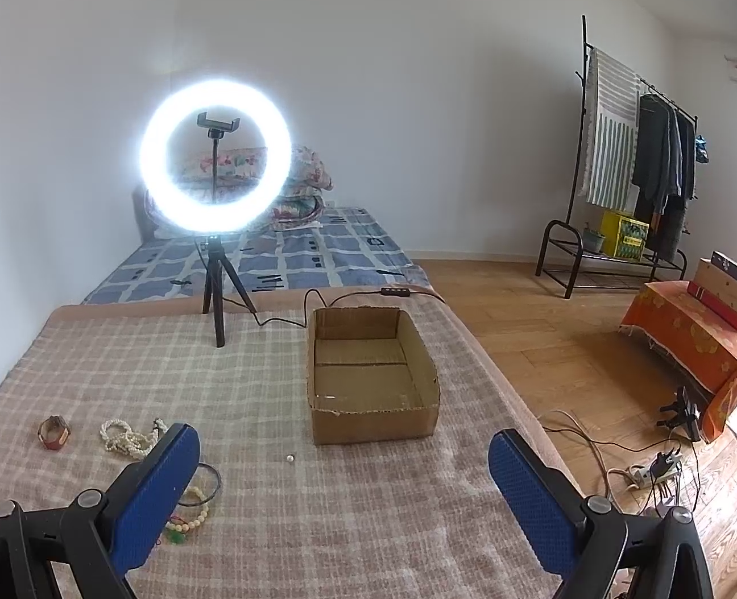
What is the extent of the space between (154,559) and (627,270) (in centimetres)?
308.9

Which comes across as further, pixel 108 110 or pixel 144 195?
pixel 144 195

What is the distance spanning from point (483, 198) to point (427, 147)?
0.47 metres

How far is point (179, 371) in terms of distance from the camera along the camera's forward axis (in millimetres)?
523

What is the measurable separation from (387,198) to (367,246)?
76.3 centimetres

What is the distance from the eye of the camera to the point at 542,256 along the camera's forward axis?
2.00 meters

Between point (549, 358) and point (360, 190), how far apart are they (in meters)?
1.26

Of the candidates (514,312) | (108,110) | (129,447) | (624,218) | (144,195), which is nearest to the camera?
(129,447)

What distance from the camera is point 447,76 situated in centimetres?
162.8

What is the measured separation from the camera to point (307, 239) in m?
1.27

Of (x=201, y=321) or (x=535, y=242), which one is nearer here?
(x=201, y=321)

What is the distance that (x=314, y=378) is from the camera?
52.9 cm

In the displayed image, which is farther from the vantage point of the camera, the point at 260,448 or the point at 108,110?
the point at 108,110

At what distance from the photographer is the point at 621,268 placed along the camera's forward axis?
2.21 meters

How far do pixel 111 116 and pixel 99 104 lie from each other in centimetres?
10.0

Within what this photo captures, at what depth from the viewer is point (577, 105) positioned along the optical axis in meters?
1.79

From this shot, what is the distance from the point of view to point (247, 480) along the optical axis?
358 millimetres

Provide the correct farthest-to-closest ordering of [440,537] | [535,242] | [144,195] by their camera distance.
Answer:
1. [535,242]
2. [144,195]
3. [440,537]

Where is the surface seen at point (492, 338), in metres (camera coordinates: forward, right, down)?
(1.336, 0.498, 0.148)

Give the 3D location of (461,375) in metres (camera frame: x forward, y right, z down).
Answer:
(0.567, 0.158, 0.125)

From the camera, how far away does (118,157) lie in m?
0.94

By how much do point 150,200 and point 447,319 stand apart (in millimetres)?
1159

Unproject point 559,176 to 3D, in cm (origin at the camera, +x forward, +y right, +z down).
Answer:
(200.9, 129.0, -84.2)
